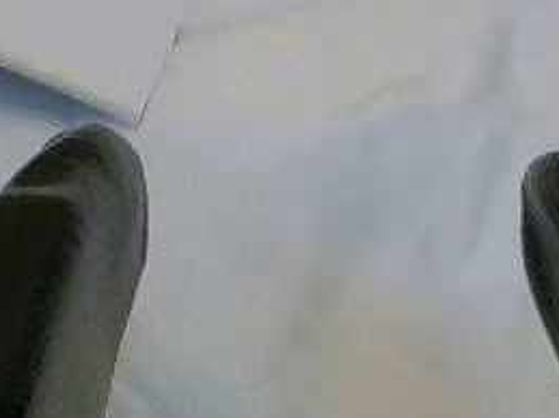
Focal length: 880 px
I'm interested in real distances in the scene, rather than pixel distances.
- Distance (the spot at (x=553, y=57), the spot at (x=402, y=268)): 93 mm
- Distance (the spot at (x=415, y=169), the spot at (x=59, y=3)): 112 mm
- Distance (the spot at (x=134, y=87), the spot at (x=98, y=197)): 172 mm
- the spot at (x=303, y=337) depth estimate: 228 mm
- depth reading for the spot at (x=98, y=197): 82 mm
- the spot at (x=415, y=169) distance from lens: 247 mm
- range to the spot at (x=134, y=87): 249 mm
